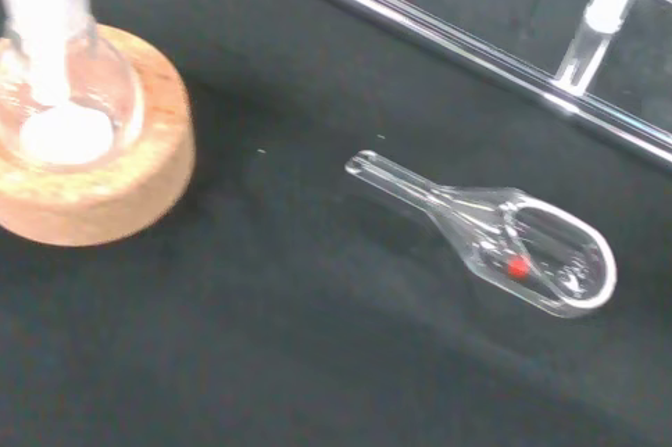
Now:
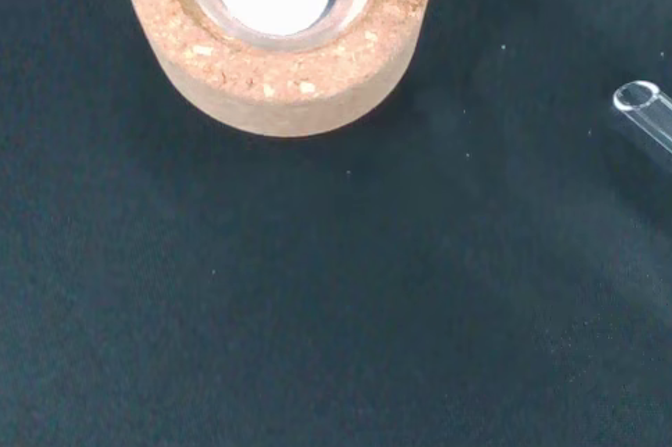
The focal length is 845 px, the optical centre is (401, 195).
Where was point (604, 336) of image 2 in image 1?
[376, 340]
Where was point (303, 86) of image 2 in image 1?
[97, 189]
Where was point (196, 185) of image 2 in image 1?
[24, 292]
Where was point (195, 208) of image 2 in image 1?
[25, 310]
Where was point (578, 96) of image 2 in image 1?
[325, 176]
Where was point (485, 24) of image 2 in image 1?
[245, 139]
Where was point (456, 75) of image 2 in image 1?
[228, 177]
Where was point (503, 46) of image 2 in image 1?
[261, 150]
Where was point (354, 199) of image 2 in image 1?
[159, 279]
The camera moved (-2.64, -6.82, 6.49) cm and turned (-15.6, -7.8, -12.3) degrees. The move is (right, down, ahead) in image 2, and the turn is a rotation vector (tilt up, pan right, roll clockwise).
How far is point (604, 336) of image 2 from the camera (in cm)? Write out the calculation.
Match in image 1: (376, 340)
Lens distortion: small
With the camera's turn undone = (376, 340) rotated by (15.6, 7.8, 12.3) degrees = (485, 114)
Parallax in y = 114 - 336 = -222 px
Pixels from centre = 114 - 195 = -81 px
Depth = (focal length · move down - pixels from centre · move ahead) / parallax = (845 · (-6.82) - (-81) · 6.49) / (-222) = (-5762.9 - (-525.69)) / (-222) = -5237.21 / (-222) = 23.6 cm
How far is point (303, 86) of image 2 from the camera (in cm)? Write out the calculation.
Match in image 1: (97, 189)
Lens distortion: small
With the camera's turn undone = (97, 189) rotated by (15.6, 7.8, 12.3) degrees = (243, -96)
Parallax in y = -96 - 86 = -182 px
Pixels from centre = -96 - 195 = -291 px
Depth = (focal length · move down - pixels from centre · move ahead) / parallax = (845 · (-6.82) - (-291) · 6.49) / (-182) = (-5762.9 - (-1888.59)) / (-182) = -3874.31 / (-182) = 21.3 cm
